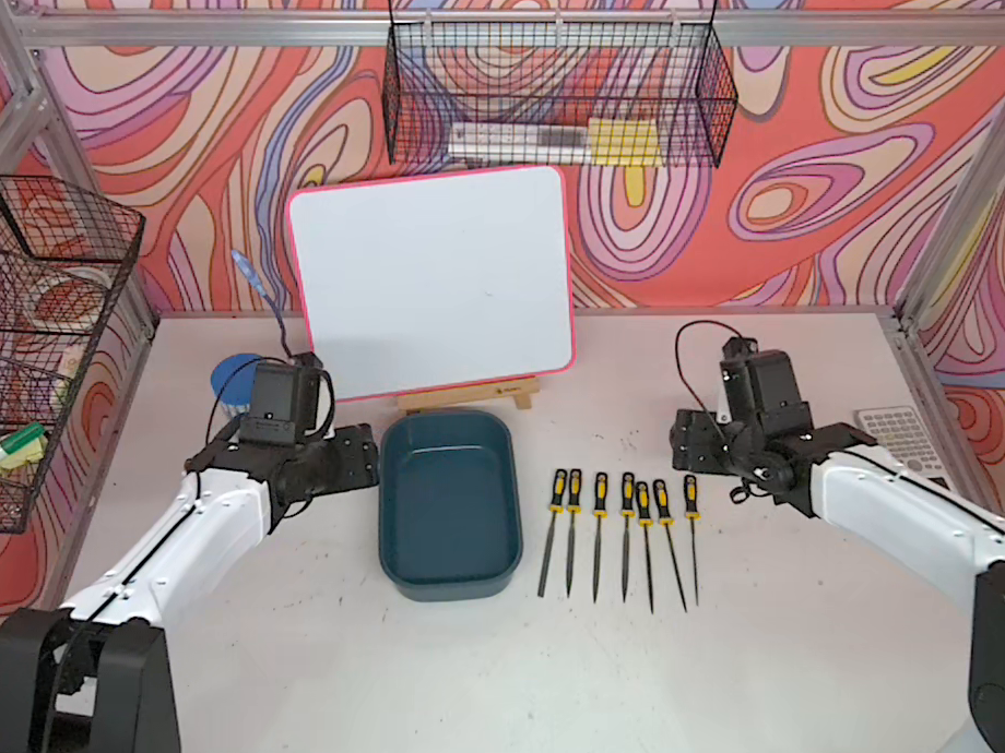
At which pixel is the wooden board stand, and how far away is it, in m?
(522, 392), 1.085 m
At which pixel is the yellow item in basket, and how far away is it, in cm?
(605, 135), 92.3 cm
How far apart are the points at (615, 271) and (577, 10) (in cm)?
39.7
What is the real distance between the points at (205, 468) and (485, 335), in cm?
48.9
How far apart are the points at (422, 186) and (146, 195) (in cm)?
40.3
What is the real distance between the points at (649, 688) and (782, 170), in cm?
69.4
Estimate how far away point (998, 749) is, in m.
0.50
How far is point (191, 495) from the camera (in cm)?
58.7
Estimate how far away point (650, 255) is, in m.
1.19
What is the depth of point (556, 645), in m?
0.90
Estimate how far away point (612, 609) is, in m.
0.92
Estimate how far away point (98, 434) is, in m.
1.14
